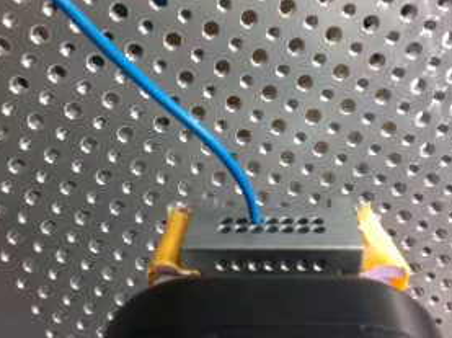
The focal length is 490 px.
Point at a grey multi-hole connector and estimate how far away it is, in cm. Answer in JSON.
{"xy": [305, 240], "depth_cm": 10.9}
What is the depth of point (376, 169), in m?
0.29
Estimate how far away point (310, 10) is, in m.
0.25
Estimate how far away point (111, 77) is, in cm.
25.2
